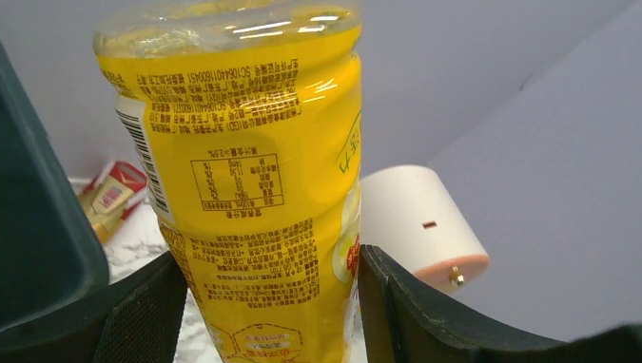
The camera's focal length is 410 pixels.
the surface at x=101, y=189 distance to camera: 50.1 cm
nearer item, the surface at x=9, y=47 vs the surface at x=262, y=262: the surface at x=262, y=262
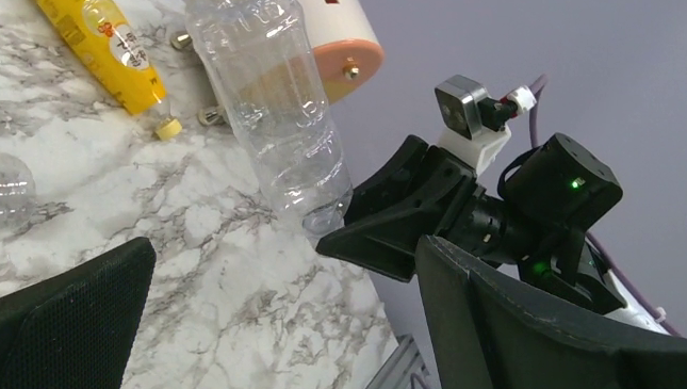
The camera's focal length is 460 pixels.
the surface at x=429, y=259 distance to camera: 13.9 cm
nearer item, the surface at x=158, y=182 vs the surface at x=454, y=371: the surface at x=454, y=371
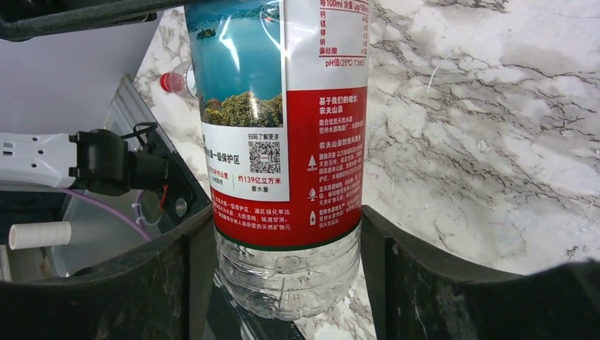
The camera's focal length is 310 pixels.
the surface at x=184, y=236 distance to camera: 10.1 cm
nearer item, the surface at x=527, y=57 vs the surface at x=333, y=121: the surface at x=333, y=121
